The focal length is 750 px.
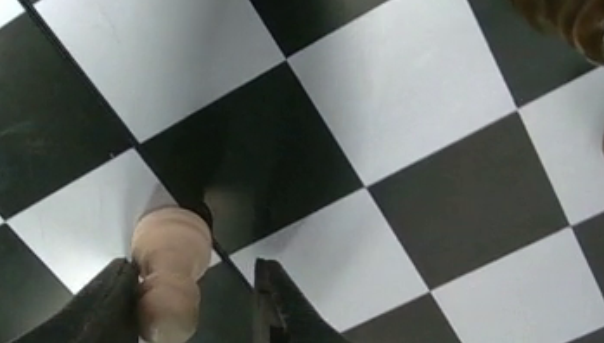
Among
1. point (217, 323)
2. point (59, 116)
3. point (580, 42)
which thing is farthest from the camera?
point (217, 323)

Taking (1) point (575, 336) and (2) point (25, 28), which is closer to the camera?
(2) point (25, 28)

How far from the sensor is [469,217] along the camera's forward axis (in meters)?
0.155

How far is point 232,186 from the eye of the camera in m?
0.145

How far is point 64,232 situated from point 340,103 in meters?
0.061

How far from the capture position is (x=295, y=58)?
0.436 ft

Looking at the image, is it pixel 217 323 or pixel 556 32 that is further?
pixel 217 323

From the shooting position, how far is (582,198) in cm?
15.6

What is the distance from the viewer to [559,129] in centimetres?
14.7

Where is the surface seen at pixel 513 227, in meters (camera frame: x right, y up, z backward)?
(0.043, -0.012, -0.158)

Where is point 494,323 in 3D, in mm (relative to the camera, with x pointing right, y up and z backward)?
(42, -34, -171)

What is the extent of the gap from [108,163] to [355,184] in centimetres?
4.8

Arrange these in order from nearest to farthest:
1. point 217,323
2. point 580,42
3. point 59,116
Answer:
point 580,42
point 59,116
point 217,323

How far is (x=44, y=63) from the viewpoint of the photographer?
128mm

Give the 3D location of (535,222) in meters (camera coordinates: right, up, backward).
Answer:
(0.047, -0.010, -0.158)

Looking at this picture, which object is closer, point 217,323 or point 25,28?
point 25,28

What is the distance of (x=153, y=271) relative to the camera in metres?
0.135

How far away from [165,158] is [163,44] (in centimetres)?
2.3

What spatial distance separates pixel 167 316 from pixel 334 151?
0.044 metres

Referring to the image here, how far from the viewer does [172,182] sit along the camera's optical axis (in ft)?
0.471

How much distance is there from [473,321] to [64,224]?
9.2cm

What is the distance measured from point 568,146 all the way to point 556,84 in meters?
0.014

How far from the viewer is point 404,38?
0.134 meters
